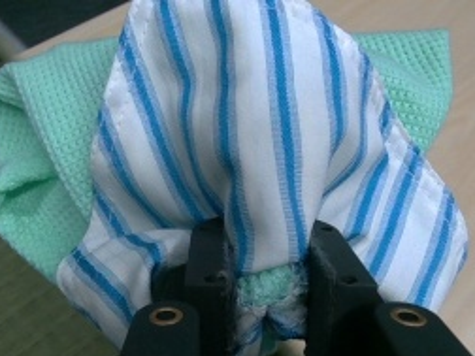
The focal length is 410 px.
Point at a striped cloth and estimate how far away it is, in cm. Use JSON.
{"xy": [251, 136], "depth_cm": 8.5}
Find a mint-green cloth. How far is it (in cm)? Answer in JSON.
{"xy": [44, 91], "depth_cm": 12.3}
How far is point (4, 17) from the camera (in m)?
1.455
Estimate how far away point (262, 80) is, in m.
0.084
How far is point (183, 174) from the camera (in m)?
0.100
